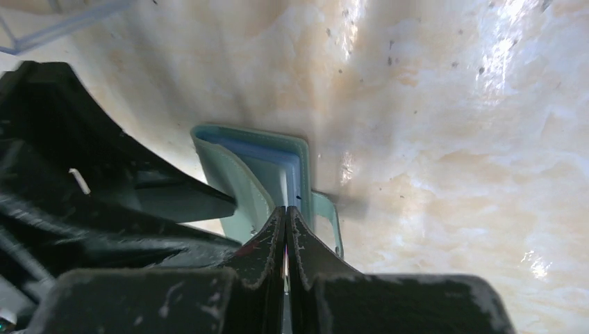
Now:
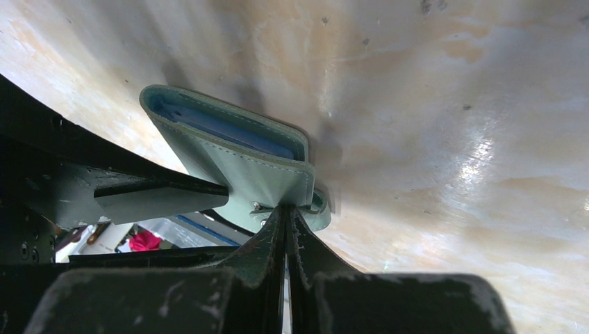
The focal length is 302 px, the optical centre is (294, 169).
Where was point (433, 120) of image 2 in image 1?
[399, 122]
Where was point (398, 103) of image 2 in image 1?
[379, 115]
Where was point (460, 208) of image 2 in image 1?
[423, 187]
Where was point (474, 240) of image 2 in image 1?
[435, 214]
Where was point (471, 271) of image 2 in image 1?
[438, 249]
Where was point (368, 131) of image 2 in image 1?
[362, 137]
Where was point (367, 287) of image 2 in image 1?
on the gripper
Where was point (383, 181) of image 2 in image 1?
[372, 176]
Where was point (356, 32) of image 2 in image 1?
[356, 76]
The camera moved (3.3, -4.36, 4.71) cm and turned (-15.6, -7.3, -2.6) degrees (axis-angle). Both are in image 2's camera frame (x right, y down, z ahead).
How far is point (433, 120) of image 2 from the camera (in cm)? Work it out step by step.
Same point in image 1: (399, 122)
Lens distortion: small
With the camera's turn undone = (399, 122) rotated by (15.6, 7.3, 2.6) degrees = (460, 33)
Disparity in y = 33 - 120 = -87 px
Pixels from centre = 33 - 169 = -136 px
Depth = (focal length × move down - pixels from centre × move ahead) / disparity = (302 × (-4.36) - (-136) × 4.71) / (-87) = (-1316.72 - (-640.56)) / (-87) = -676.16 / (-87) = 7.8 cm
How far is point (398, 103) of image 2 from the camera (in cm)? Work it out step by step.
Same point in image 1: (379, 115)
Lens distortion: small
With the camera's turn undone = (379, 115) rotated by (15.6, 7.3, 2.6) degrees = (438, 24)
Disparity in y = 24 - 103 = -79 px
Pixels from centre = 24 - 169 = -145 px
Depth = (focal length × move down - pixels from centre × move ahead) / disparity = (302 × (-4.36) - (-145) × 4.71) / (-79) = (-1316.72 - (-682.95)) / (-79) = -633.77 / (-79) = 8.0 cm
